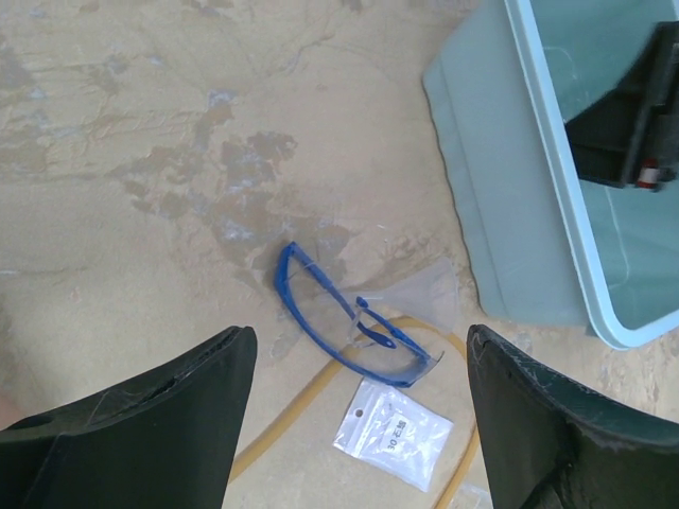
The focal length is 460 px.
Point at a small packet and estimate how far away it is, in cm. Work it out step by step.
Pixel: (394, 434)
Endpoints: (379, 467), (412, 400)
Span in the image = sqrt((412 - 379)^2 + (467 - 400)^2) = 75 px
Real span: about 5.6 cm
Depth = focal length * real span / span in the image = 460 * 5.6 / 75 = 34.3 cm
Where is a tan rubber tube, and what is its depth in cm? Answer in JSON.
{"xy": [405, 322], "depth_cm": 38.4}
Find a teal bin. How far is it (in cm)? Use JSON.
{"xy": [619, 260], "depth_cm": 47.6}
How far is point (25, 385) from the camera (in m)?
0.257
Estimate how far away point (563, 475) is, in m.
0.072
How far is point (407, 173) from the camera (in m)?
0.408
